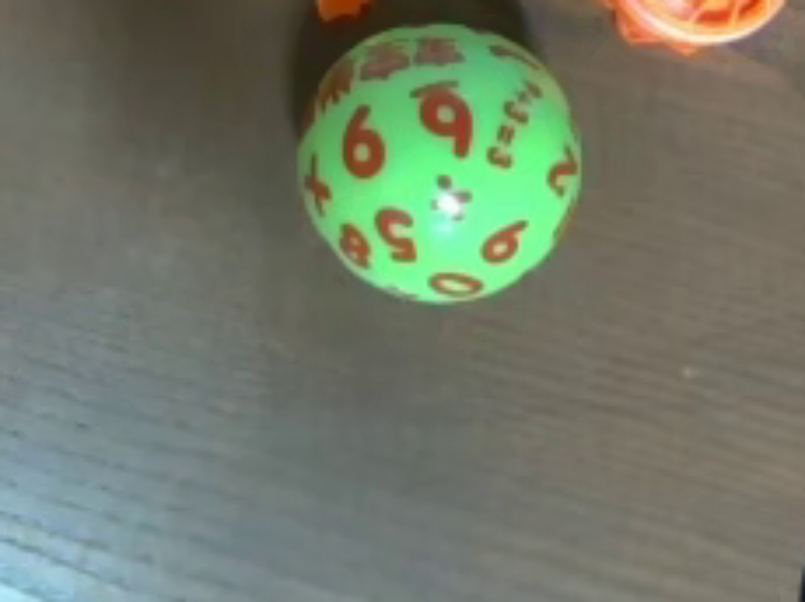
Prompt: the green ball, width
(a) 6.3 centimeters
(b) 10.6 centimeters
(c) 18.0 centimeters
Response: a

